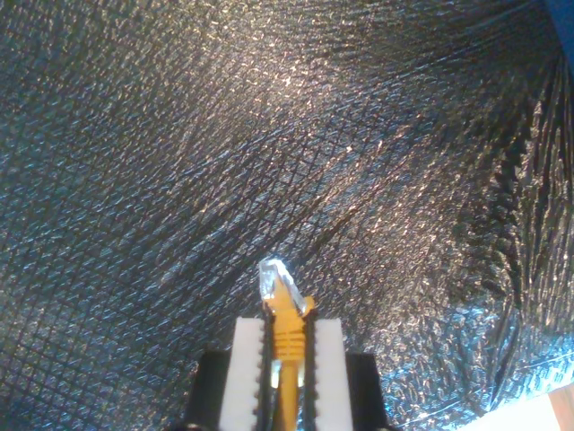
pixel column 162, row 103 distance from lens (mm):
358
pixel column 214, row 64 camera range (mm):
357
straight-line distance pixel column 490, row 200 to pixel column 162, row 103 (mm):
219
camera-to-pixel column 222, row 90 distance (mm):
357
